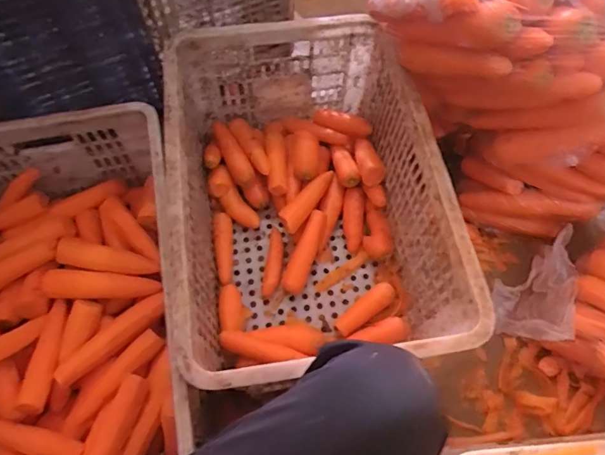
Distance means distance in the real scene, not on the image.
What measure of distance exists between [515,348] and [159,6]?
0.804 m

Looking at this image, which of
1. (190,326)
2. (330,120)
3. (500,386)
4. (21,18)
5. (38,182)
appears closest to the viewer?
(190,326)

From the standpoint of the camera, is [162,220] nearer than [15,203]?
Yes

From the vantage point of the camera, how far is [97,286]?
0.696 meters

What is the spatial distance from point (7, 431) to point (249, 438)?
42.3 cm

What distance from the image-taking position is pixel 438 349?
0.511m

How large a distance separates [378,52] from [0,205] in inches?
24.60

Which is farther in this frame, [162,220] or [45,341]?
[45,341]

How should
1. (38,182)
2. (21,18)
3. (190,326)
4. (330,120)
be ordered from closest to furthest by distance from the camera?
1. (190,326)
2. (21,18)
3. (38,182)
4. (330,120)

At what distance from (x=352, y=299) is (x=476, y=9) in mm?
479

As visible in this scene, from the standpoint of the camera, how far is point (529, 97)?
0.554 m

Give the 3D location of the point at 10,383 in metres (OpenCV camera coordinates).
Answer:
(-0.386, 0.206, 0.614)

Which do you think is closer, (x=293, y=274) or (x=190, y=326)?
(x=190, y=326)

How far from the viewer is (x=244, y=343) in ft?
2.359

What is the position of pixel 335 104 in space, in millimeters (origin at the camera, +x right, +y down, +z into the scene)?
(64, -236, 867)

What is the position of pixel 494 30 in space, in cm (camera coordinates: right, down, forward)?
(21.4, -21.9, 49.9)

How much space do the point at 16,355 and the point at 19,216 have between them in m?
0.203

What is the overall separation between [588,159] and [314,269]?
44.2 centimetres

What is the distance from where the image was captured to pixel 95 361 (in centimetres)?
63.9

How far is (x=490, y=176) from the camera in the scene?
74.7cm

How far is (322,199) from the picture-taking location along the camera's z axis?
31.93 inches

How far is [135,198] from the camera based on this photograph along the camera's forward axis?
74.8 cm

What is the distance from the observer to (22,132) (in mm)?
624
